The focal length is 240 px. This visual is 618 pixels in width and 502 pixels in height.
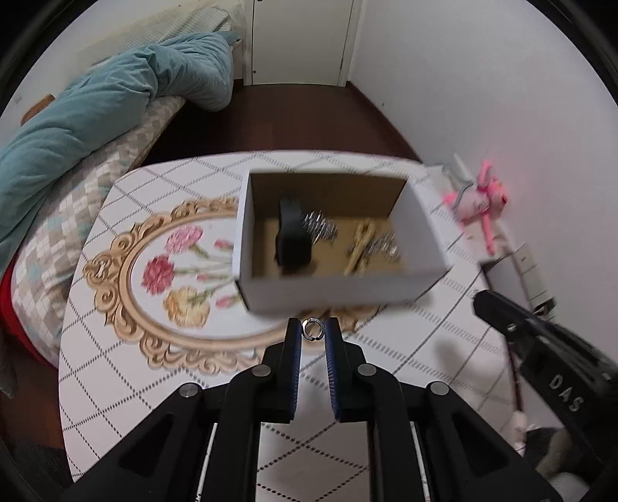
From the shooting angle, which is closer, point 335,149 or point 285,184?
point 285,184

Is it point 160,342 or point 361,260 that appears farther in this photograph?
point 361,260

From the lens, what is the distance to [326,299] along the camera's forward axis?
0.669 ft

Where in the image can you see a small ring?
(312, 329)

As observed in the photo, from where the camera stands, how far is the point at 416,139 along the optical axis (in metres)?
1.05

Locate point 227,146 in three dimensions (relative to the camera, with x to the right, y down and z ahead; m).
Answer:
(-0.432, -0.602, 1.066)

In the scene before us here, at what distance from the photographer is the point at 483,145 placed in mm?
624

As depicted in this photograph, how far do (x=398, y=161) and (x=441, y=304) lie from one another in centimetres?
26.8

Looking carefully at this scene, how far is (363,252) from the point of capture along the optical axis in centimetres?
25.1

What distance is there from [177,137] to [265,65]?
1105 millimetres

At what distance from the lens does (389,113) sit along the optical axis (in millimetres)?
1254

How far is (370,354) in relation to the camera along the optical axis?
208 mm

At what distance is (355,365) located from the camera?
0.251 ft

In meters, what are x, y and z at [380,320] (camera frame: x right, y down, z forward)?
(0.069, 0.058, 0.227)

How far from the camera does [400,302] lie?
0.778 feet

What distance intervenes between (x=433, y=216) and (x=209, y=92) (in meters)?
0.91

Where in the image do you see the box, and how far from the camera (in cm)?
(340,288), 18.5 cm

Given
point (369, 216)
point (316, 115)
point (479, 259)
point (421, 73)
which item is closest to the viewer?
point (369, 216)

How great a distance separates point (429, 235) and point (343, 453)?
218 mm
